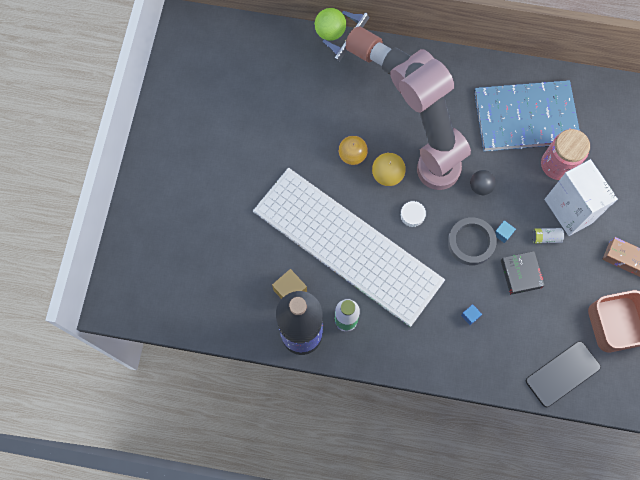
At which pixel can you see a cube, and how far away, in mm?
(504, 231), 1788 mm

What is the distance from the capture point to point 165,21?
197.3 centimetres

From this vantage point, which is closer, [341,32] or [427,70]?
[427,70]

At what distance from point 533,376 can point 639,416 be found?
9.19 inches

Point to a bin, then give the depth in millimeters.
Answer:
(616, 321), 1760 millimeters

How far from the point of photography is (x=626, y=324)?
1.758 meters

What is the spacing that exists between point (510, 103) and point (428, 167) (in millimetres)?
280

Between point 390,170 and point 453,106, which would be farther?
point 453,106

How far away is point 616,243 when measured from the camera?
177.6 centimetres

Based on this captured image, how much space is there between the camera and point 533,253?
177.9 centimetres

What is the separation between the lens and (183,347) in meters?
1.749

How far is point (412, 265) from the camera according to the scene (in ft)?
5.846

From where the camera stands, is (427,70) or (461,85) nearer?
(427,70)

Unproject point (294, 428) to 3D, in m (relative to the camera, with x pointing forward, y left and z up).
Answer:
(2.302, 0.072, -0.534)

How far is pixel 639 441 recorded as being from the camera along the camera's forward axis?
229.1 cm

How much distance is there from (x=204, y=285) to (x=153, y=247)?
14.6 centimetres

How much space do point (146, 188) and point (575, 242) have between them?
0.973 metres

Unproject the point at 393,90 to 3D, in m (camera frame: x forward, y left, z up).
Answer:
(1.920, -0.173, 0.353)

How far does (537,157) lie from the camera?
6.139ft
